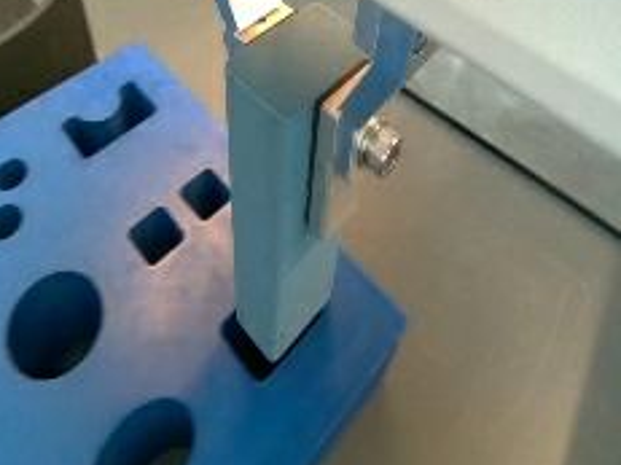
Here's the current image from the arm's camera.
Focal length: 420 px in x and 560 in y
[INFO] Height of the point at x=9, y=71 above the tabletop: 4.1 cm
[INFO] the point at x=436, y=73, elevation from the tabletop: 1.7 cm
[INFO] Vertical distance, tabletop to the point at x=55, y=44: 3.9 cm
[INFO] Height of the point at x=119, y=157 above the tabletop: 5.0 cm
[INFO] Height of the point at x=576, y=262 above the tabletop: 0.0 cm
